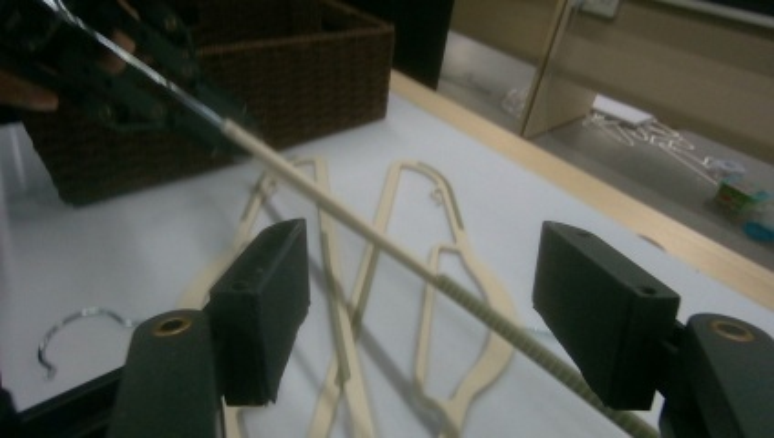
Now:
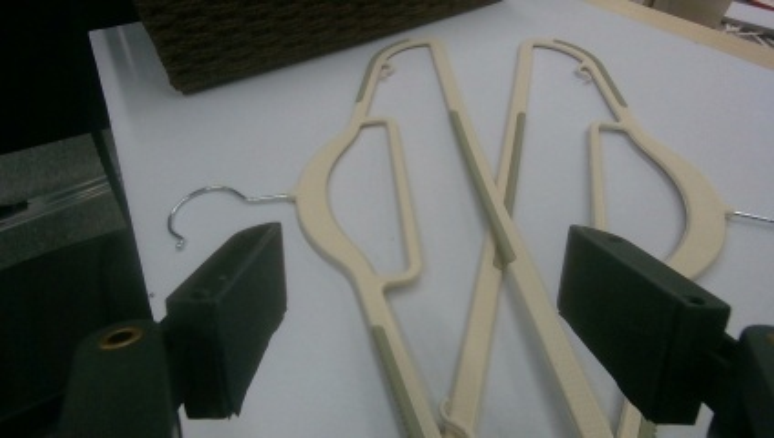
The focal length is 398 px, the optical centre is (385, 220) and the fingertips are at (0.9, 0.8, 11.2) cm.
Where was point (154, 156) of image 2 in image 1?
[33, 276]
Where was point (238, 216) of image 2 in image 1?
[112, 341]
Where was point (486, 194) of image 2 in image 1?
[337, 317]
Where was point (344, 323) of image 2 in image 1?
out of view
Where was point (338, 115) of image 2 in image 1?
[222, 234]
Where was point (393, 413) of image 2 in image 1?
out of view
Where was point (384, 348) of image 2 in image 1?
out of view
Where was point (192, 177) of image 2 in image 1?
[69, 299]
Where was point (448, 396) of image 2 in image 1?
out of view
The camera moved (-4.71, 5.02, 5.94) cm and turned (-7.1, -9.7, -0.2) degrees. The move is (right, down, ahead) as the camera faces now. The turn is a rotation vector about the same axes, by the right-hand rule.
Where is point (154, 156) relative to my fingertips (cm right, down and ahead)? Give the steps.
In image 1: (33, 276)
Lens distortion: small
With the camera's turn undone = (33, 276) rotated by (7.1, 9.7, 0.2) degrees = (141, 222)
Disparity in y = 222 - 156 = 66 px
Pixels from centre = 222 - 220 = 2 px
Depth = (focal length * move down - pixels from centre * move ahead) / disparity = (398 * 5.02 - 2 * 5.94) / 66 = (1997.96 - 11.88) / 66 = 1986.08 / 66 = 30.1 cm
Right of the camera ~ -17.6 cm
Down from the camera ~ -5.0 cm
From the fingertips = (right, down, depth) - fingertips = (-17.6, -5.0, 30.1) - (0.9, 0.8, 11.2) = (-18.5, -5.8, 18.9) cm
Between the fingers? no
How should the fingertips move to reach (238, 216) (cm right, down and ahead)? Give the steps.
In image 1: (112, 341)
Lens distortion: small
With the camera's turn undone = (112, 341) rotated by (7.1, 9.7, 0.2) degrees = (207, 280)
Disparity in y = 280 - 216 = 64 px
Pixels from centre = 280 - 220 = 60 px
Depth = (focal length * move down - pixels from centre * move ahead) / disparity = (398 * 5.02 - 60 * 5.94) / 64 = (1997.96 - 356.4) / 64 = 1641.56 / 64 = 25.6 cm
Right of the camera = (x - centre x) * depth / focal length = (238 - 385) * 25.6 / 398 = -9.5 cm
Down from the camera = (y - centre y) * depth / focal length = (216 - 220) * 25.6 / 398 = -0.3 cm
From the fingertips = (right, down, depth) - fingertips = (-9.5, -0.3, 25.6) - (0.9, 0.8, 11.2) = (-10.4, -1.1, 14.4) cm
Between the fingers? no
